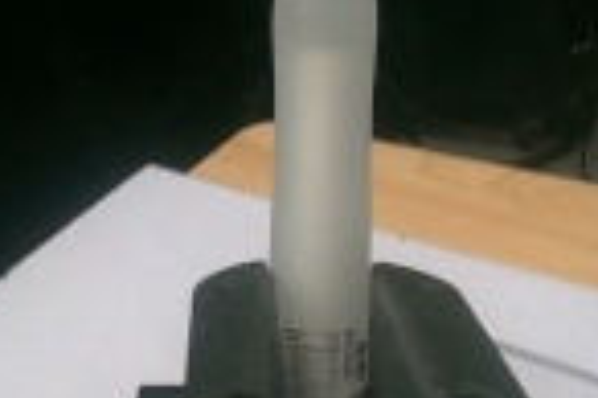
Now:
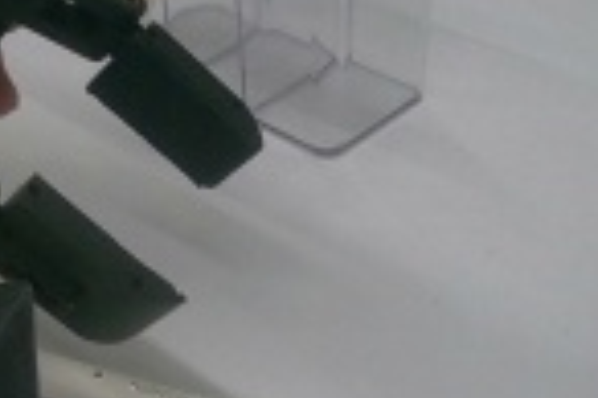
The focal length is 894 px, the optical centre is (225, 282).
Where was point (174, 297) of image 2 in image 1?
moved
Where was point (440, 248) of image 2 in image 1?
out of view
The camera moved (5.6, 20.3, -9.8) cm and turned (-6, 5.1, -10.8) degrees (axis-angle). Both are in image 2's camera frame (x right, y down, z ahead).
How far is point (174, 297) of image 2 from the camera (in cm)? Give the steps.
Match in image 1: it moved, so can't triangulate
Estimated depth ≈ 18.9 cm
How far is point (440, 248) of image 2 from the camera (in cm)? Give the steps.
Match in image 1: out of view, so can't triangulate
Estimated depth ≈ 28.3 cm
